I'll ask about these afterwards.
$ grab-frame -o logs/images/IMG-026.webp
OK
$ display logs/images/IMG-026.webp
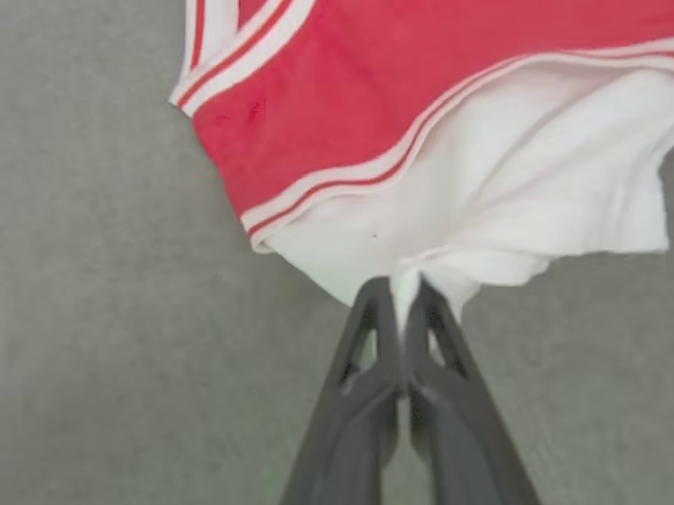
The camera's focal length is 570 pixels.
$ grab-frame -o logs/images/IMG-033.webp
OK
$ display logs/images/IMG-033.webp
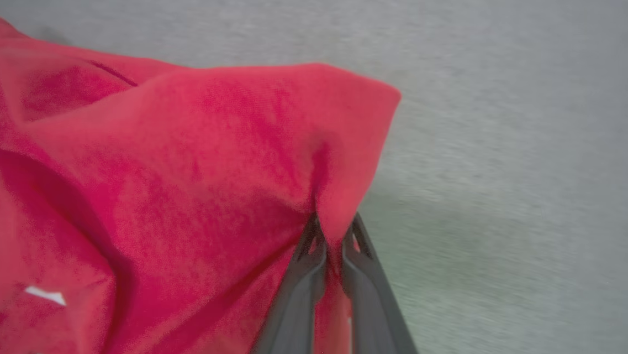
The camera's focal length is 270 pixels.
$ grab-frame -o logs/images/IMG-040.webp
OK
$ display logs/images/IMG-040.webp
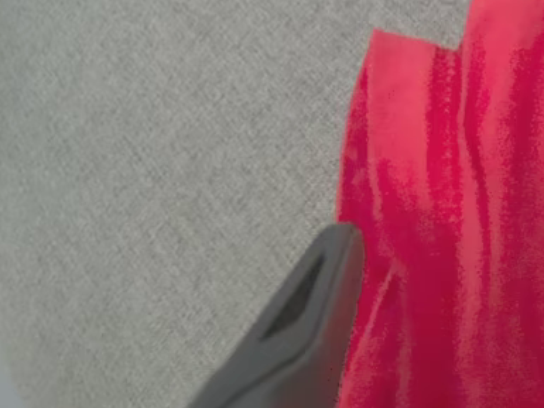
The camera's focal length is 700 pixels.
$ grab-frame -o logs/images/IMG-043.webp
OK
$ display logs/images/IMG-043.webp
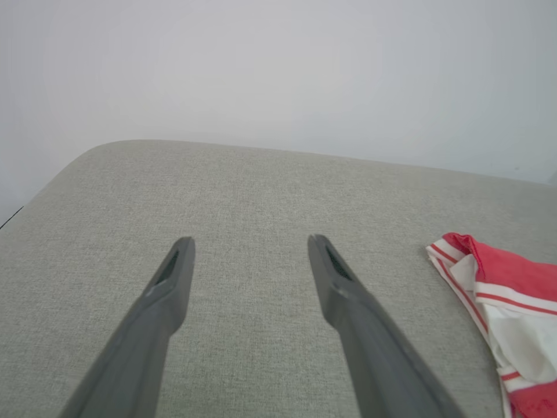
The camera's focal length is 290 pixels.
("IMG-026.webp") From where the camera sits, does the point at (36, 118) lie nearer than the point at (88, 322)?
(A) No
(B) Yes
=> A
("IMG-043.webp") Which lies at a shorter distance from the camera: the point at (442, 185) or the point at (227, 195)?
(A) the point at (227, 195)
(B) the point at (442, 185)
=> A
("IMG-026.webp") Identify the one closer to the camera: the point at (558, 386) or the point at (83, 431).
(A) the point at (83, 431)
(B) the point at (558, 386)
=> B
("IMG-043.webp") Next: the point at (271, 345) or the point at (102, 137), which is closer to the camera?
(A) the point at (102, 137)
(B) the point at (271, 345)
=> B
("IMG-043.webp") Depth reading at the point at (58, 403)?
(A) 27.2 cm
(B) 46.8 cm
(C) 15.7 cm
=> C
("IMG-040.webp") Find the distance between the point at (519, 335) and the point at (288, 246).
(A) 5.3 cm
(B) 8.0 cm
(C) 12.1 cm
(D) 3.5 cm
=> B
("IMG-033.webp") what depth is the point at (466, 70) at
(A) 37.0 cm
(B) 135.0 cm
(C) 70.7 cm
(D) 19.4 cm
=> D
